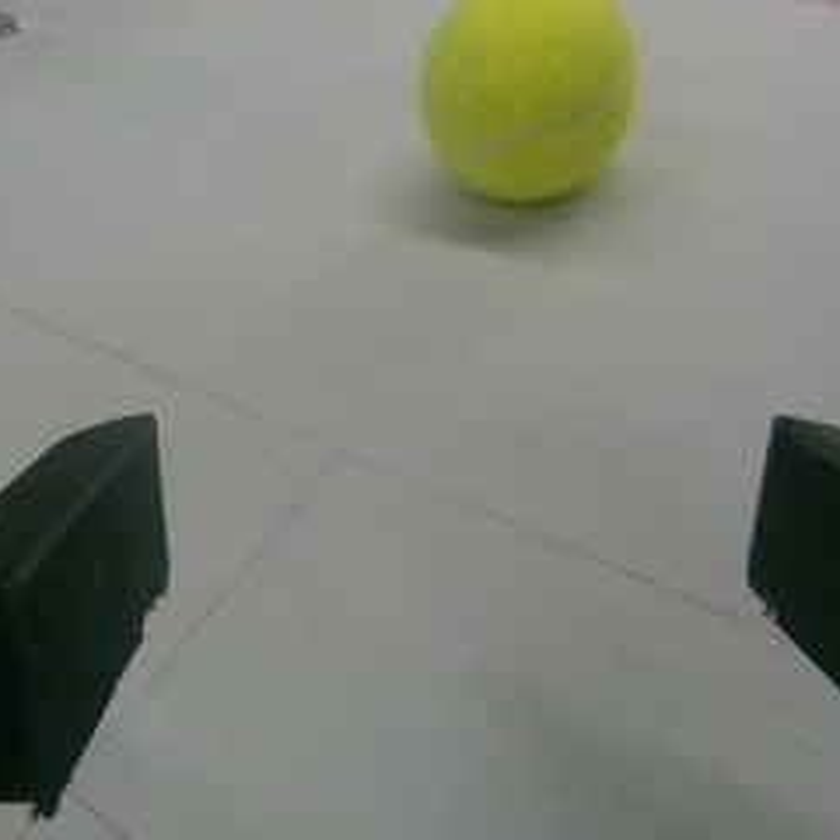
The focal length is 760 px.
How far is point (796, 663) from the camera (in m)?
0.14
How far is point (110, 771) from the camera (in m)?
0.14
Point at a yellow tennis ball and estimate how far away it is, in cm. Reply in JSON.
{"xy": [530, 61], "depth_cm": 20.6}
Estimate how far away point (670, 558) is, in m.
0.16
